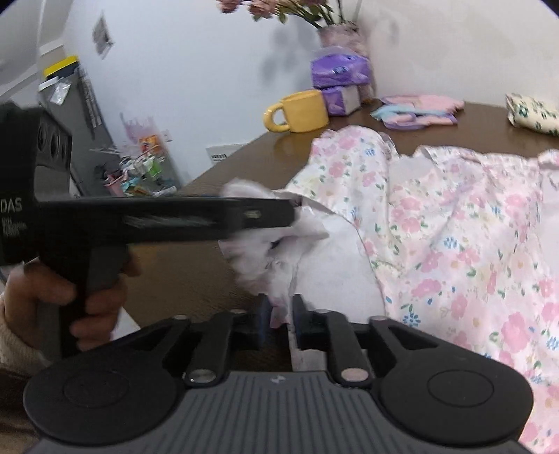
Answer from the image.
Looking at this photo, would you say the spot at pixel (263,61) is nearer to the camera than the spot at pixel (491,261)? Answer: nope
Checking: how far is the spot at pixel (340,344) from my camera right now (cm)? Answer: 7.1
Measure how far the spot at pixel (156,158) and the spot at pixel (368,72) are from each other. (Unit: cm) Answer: 146.8
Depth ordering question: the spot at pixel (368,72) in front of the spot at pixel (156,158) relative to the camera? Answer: yep
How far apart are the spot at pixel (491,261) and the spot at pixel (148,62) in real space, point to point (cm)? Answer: 173.6
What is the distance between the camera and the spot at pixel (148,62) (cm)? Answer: 115.1
